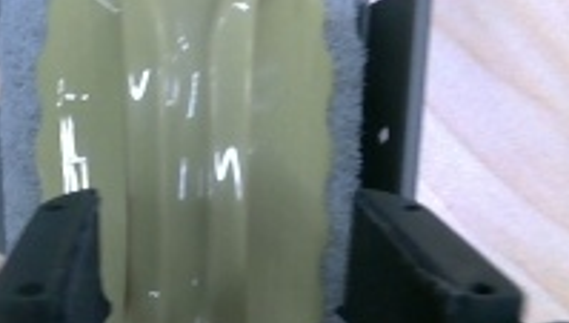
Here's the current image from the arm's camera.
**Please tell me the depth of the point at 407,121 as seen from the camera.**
About 121 mm from the camera.

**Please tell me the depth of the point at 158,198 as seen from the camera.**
About 96 mm from the camera.

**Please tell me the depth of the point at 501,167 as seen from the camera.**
About 176 mm from the camera.

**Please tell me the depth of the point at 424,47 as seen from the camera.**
About 128 mm from the camera.

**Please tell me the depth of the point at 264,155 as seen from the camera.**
About 100 mm from the camera.

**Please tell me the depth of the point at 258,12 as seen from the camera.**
About 101 mm from the camera.

